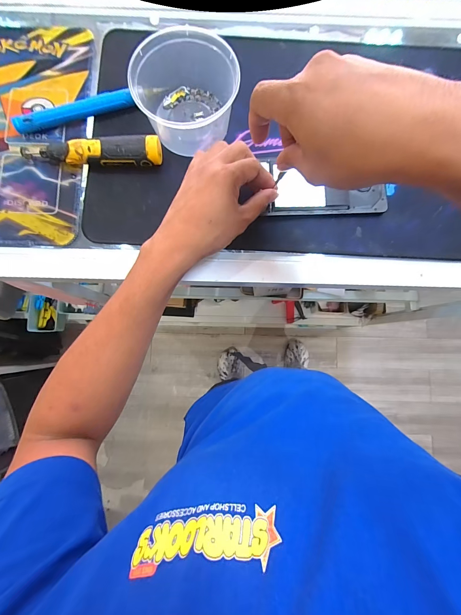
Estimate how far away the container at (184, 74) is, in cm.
33.0
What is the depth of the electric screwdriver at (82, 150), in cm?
33.8
